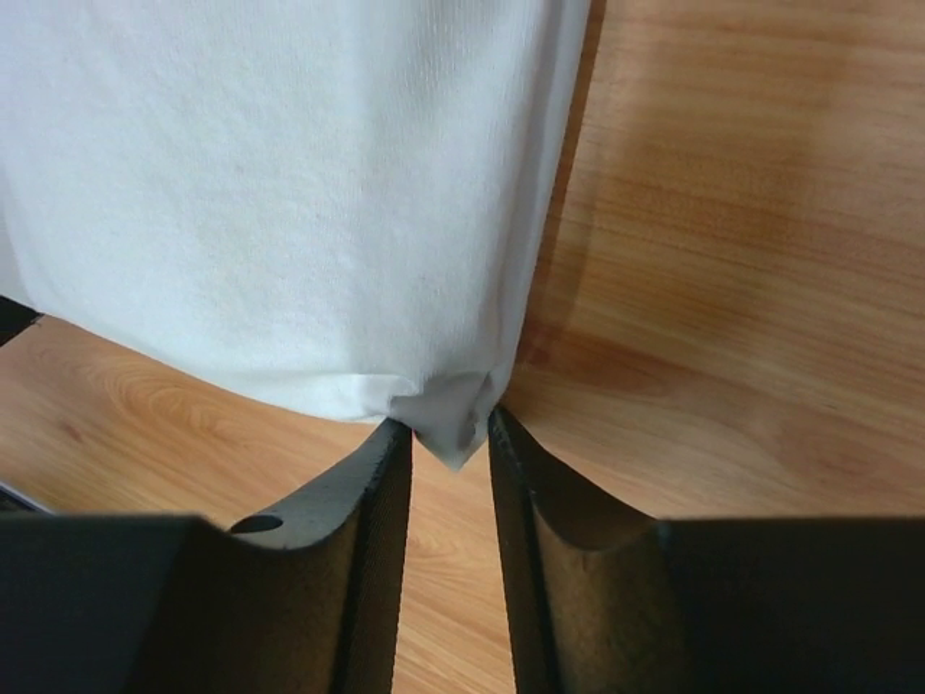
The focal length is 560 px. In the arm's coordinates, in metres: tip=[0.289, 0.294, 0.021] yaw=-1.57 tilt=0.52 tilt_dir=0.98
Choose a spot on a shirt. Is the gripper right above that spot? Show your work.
Shirt: pixel (460, 412)
Spot straight below the gripper: (452, 421)
Offset right in the image ~ 0.007 m
Offset up in the image ~ 0.013 m
Image right, in the arm's axes = (cos(yaw), sin(yaw)) = (cos(-1.57), sin(-1.57)) = (0.001, -1.000)
Image up, in the arm's axes = (-sin(yaw), cos(yaw)) = (1.000, 0.001)
Move = offset right * image right + offset up * image up = 0.007 * (0.001, -1.000) + 0.013 * (1.000, 0.001) = (0.013, -0.007) m
New position = tip + move = (0.289, 0.294) + (0.013, -0.007) = (0.302, 0.287) m
Distance to move = sqrt(0.013**2 + (-0.007)**2) = 0.015 m
Lined up (within 0.02 m)? 0.015 < 0.02, so yes
